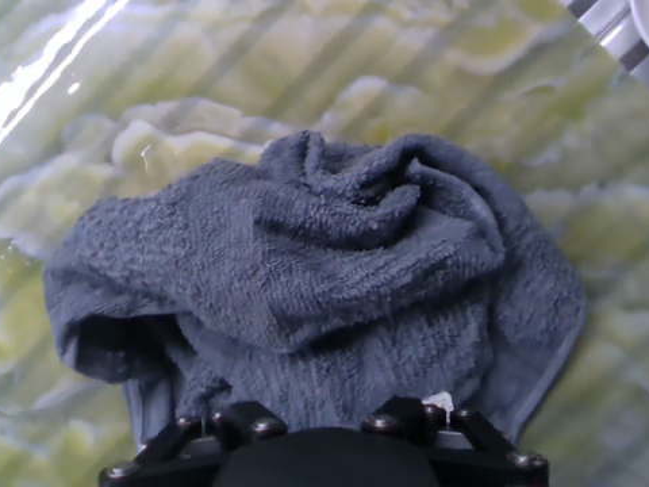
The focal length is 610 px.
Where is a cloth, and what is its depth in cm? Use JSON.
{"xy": [333, 277], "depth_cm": 26.7}
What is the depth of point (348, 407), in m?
0.301
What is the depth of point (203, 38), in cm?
35.7
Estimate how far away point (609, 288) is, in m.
0.340
